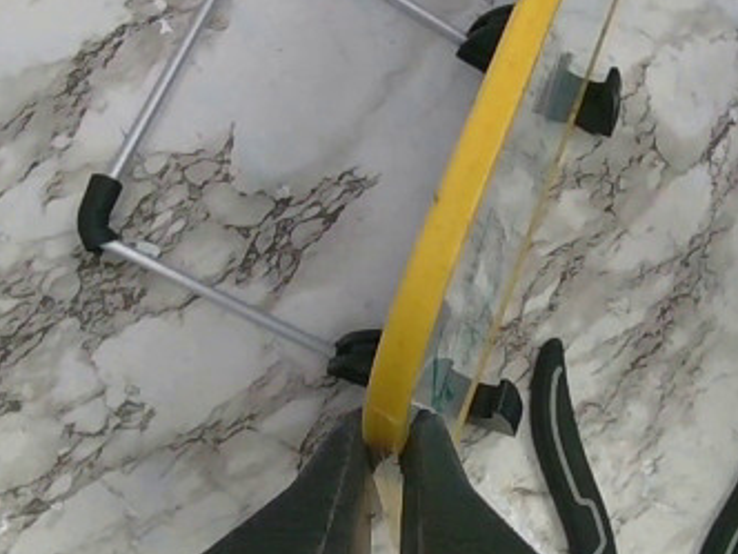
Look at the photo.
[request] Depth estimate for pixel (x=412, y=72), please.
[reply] 0.360 metres
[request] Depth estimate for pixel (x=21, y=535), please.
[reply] 0.277 metres
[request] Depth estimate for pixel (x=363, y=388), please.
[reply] 0.320 metres
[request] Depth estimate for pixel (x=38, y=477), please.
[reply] 0.283 metres
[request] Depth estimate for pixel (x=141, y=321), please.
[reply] 0.304 metres
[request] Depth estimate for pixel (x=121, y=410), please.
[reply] 0.295 metres
